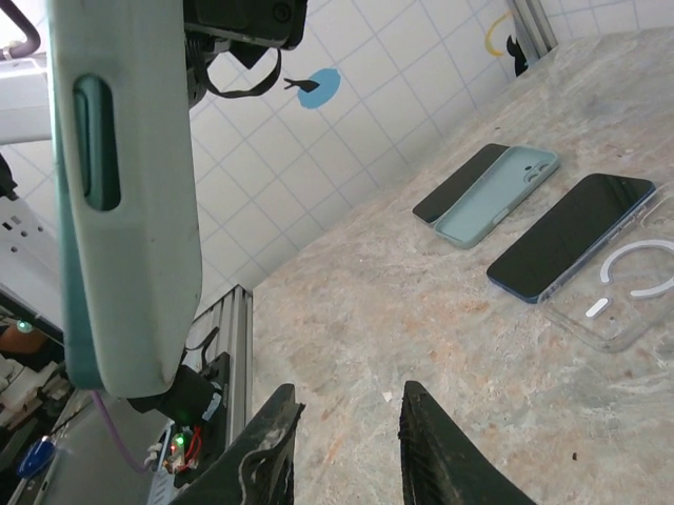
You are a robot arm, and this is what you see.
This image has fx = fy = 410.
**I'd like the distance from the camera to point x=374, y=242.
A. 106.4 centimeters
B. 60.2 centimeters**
B.

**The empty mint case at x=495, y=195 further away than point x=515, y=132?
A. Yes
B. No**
B.

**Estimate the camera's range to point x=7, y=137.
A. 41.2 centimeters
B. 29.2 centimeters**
B.

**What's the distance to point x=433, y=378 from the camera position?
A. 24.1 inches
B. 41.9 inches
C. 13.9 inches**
C.

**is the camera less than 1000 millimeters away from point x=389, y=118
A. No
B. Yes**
B.

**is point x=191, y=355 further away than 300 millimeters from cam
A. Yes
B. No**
A.

